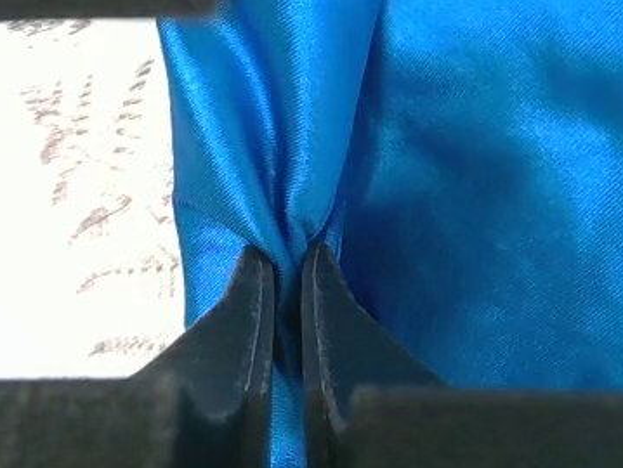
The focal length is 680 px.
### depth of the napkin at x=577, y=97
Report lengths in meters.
0.124 m.

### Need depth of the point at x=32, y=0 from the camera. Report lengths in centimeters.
Depth: 8.8 cm.

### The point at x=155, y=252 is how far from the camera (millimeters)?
I'd estimate 185 mm.

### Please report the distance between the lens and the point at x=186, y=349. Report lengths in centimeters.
The depth is 9.0 cm.

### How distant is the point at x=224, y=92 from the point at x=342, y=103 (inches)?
Just about 0.9 in.

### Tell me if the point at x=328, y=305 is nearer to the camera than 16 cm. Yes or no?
yes

